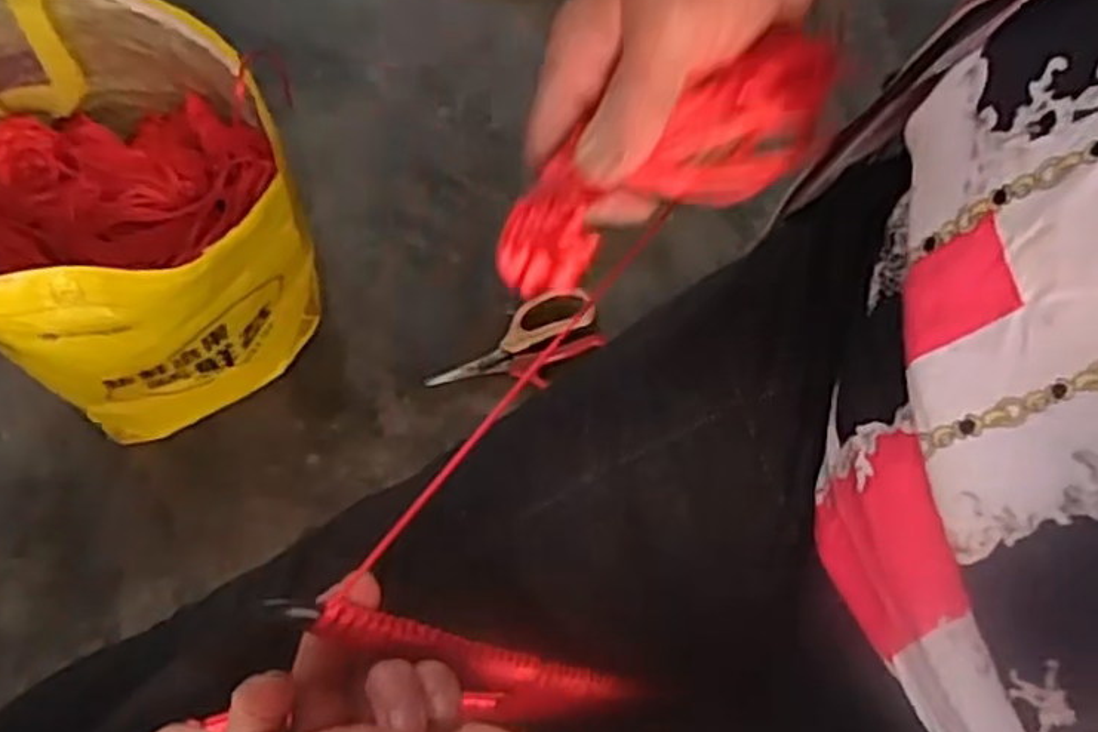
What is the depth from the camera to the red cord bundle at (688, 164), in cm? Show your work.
Edges: (496, 259), (838, 69)
Actual span across the view ~ 13.5 cm
Apparent span = sqrt((838 - 496)**2 + (259 - 69)**2) = 391 px
Focal length ~ 950 px
Depth = focal length * actual span / apparent span = 950 * 13.5 / 391 = 32.8 cm
